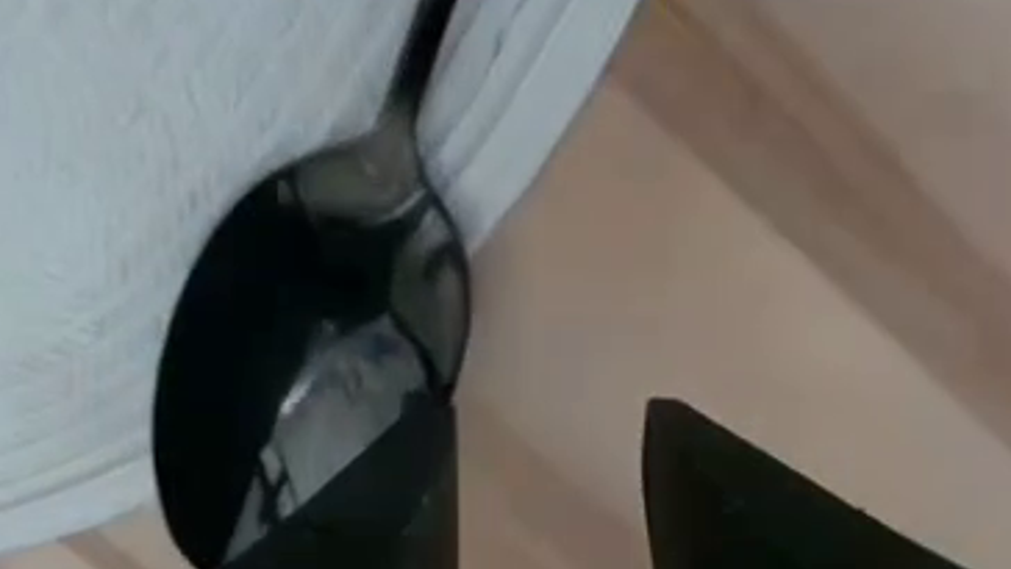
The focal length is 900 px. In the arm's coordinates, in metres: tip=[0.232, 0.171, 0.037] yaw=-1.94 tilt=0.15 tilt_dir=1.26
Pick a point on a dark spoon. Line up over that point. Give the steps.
Dark spoon: at (318, 334)
Spot straight below the gripper: (563, 284)
Offset right in the image ≈ -0.035 m
Offset up in the image ≈ 0.002 m
Image right, in the arm's axes = (cos(yaw), sin(yaw)) = (cos(-1.94), sin(-1.94)) = (-0.361, -0.933)
Image up, in the arm's axes = (-sin(yaw), cos(yaw)) = (0.933, -0.361)
Move = offset right × image right + offset up × image up = -0.035 × (-0.361, -0.933) + 0.002 × (0.933, -0.361) = (0.015, 0.032) m
New position = tip + move = (0.232, 0.171) + (0.015, 0.032) = (0.247, 0.203) m
Length of the move = √(0.015² + 0.032²) = 0.035 m
Lined up before moving (within 0.02 m)? 0.035 ≥ 0.02, so no
